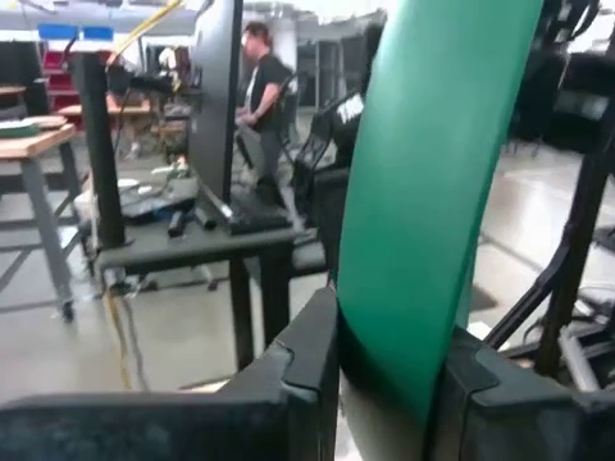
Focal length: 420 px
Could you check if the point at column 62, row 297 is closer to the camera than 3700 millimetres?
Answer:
yes
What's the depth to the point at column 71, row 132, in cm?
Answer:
254.7 centimetres
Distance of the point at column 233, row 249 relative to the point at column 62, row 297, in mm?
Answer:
1879 millimetres
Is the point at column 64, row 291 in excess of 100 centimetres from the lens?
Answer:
yes
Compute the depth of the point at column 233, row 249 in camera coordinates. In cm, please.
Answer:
95.4 centimetres
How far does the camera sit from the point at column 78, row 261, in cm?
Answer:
309.6 centimetres
